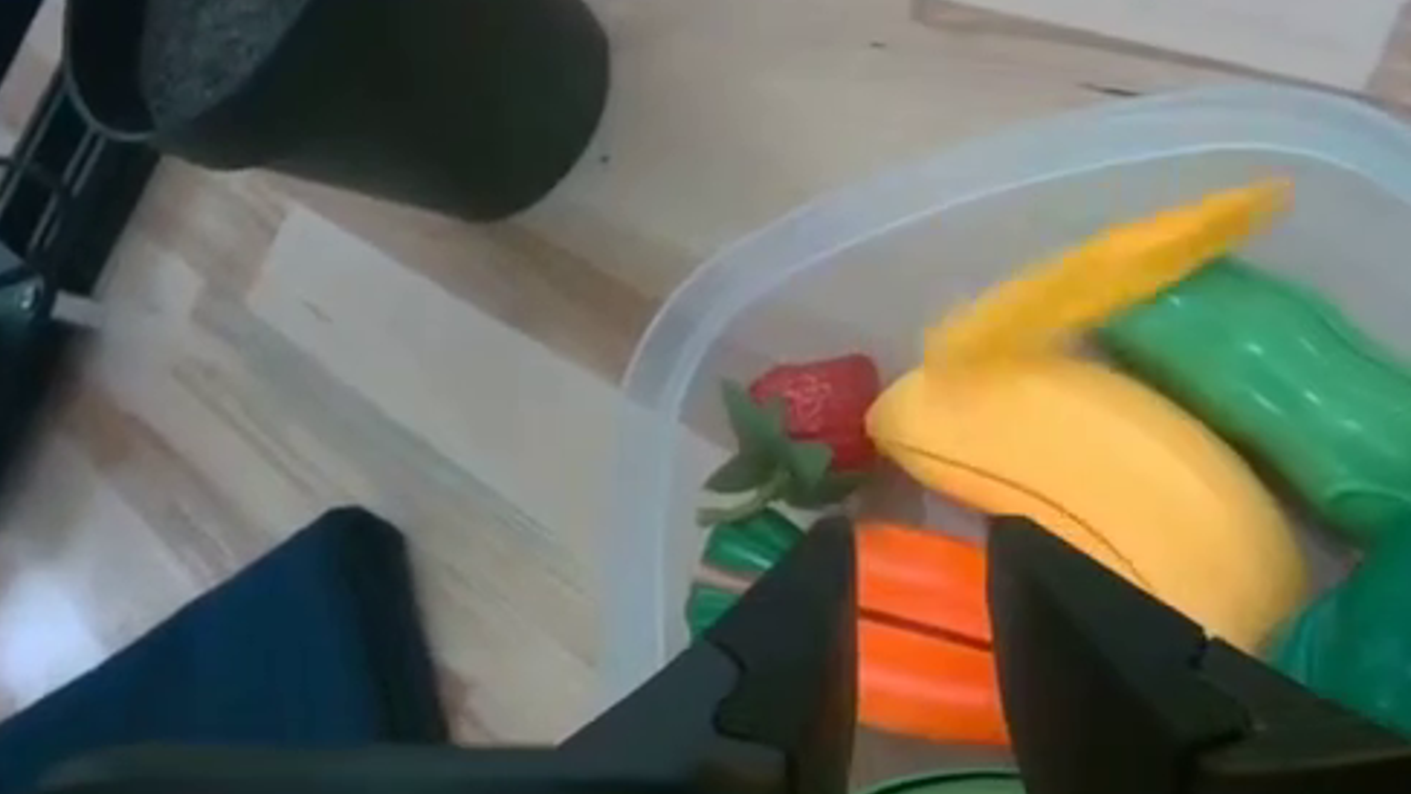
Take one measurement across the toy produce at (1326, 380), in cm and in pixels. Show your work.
Real span ~ 2.7 cm
Edges: (1264, 462), (1362, 333)
Span in the image = sqrt((1362 - 1264)**2 + (462 - 333)**2) = 162 px
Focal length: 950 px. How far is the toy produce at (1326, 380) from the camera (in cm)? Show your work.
Depth = focal length * real span / span in the image = 950 * 2.7 / 162 = 15.8 cm
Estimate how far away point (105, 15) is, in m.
0.253
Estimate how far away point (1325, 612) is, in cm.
12.9
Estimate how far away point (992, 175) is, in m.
0.183
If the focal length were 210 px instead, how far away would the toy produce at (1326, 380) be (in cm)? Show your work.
Depth = focal length * real span / span in the image = 210 * 2.7 / 162 = 3.5 cm
